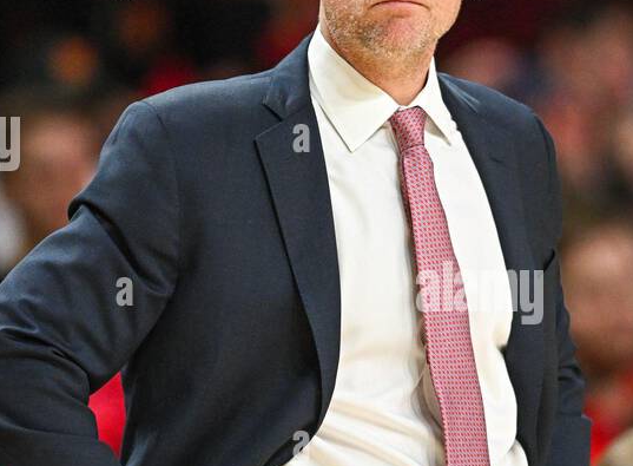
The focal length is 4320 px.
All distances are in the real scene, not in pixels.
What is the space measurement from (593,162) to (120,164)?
735cm

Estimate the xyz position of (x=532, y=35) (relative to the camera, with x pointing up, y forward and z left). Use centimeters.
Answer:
(54, 1186, -59)

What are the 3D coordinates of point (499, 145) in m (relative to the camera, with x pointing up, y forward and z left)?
(0.08, 4.05, -0.17)

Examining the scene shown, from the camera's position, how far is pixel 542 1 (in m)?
11.9

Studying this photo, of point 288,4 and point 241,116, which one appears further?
point 288,4

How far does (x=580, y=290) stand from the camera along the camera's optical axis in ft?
30.5

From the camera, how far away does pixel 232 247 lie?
12.0ft

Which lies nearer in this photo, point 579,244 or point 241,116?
point 241,116

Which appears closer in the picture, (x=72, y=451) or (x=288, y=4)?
(x=72, y=451)

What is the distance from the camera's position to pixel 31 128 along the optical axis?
970cm

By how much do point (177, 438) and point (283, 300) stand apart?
0.15 m

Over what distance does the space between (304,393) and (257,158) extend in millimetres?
221

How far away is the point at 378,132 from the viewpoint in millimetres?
3877

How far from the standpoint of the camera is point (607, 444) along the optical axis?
28.3ft

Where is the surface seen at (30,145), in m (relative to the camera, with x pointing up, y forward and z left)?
(0.19, 9.63, 0.64)

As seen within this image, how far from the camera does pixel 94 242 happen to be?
3.59 meters

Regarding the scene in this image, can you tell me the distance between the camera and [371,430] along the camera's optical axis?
12.2 ft

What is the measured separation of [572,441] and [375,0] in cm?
56

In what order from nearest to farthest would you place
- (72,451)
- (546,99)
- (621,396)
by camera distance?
1. (72,451)
2. (621,396)
3. (546,99)

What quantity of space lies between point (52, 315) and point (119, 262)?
0.27 ft

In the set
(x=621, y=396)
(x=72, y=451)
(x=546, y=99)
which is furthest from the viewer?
(x=546, y=99)

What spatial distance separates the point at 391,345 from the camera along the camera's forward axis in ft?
12.3

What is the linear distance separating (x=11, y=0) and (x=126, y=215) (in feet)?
25.2
